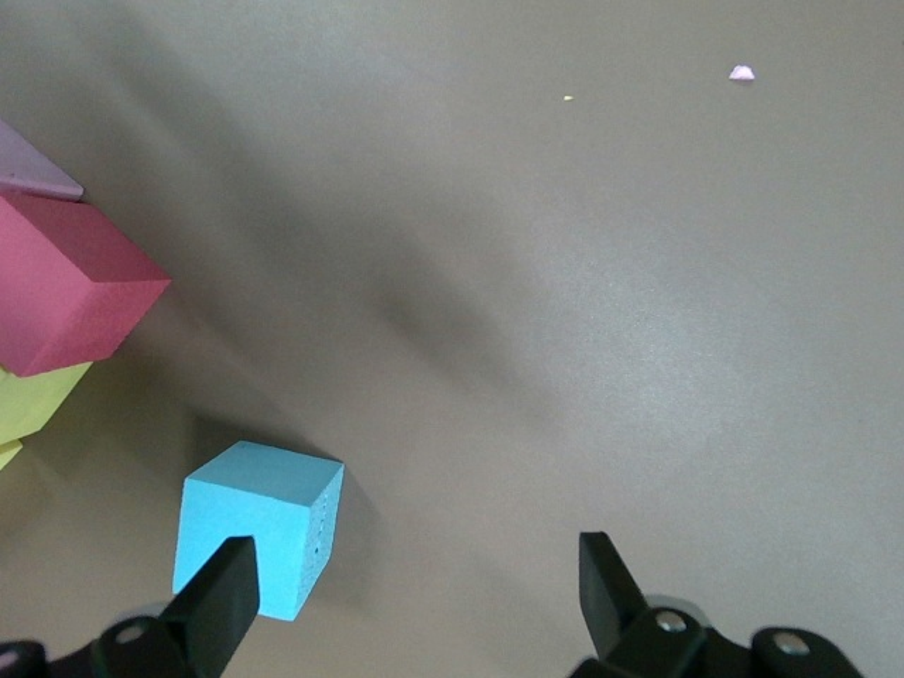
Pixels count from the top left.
- Using the sky-blue block near 274,495 as the anchor, say whether the yellow block near 7,451 is right or left of it in the image.
- left
- If the camera-carrying gripper advances 7 cm, do the fingertips travel past the point even with the yellow block near 7,451? Write 1 for yes and 0 for no.
- 0
- i'm wondering: would 10 cm forward take the fingertips past the sky-blue block near 274,495? Write 1 for yes and 0 for no.
- 1
